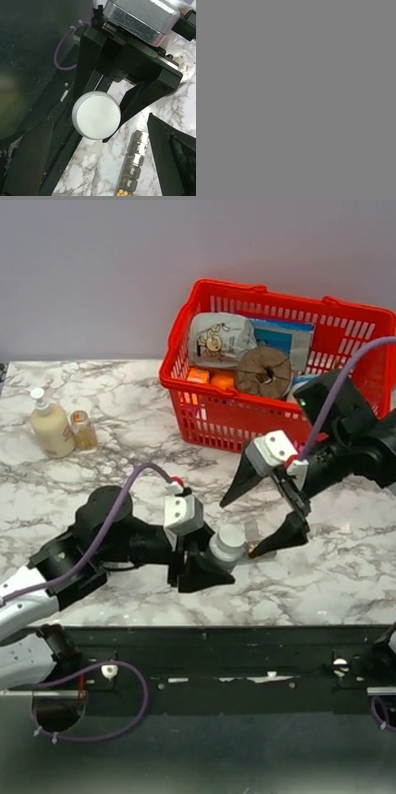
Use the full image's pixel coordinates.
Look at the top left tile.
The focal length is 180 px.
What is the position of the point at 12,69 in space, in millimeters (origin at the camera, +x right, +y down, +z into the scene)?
(-248, -83, 533)

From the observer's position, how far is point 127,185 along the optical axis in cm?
41.4

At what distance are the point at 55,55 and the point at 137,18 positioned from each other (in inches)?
18.24

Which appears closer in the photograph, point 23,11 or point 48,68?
point 48,68

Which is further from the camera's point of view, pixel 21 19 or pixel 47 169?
pixel 21 19

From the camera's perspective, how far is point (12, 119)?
483 mm

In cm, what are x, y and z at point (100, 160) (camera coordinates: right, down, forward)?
(0.7, 15.8, 45.3)

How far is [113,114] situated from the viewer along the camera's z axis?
0.157 m

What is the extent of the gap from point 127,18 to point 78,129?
9.9 cm

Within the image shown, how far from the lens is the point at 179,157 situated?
84 mm

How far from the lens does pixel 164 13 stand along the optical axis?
98 mm

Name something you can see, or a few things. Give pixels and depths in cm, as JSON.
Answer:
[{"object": "white ribbed cap", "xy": [95, 115], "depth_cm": 15.6}]

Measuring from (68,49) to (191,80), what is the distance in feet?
1.276

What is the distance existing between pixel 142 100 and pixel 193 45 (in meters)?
0.509

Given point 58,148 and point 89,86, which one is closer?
point 58,148

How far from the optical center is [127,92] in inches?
9.34

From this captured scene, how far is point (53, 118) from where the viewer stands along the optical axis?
1.595 ft

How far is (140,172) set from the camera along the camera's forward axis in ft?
1.457
